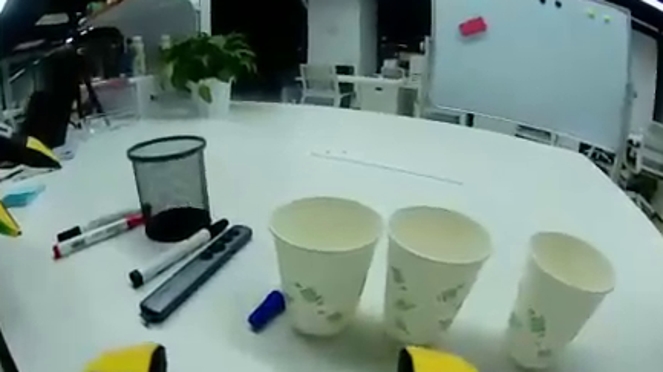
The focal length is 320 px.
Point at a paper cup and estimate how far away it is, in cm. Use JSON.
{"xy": [326, 238], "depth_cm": 23.9}
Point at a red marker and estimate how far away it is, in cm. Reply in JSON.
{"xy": [92, 238], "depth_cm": 32.2}
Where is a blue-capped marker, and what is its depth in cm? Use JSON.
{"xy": [273, 306], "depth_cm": 23.2}
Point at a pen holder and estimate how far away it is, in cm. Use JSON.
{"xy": [170, 172], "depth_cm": 30.6}
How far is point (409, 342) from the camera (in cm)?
19.4
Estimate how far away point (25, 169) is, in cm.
60.3
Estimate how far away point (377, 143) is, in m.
0.716
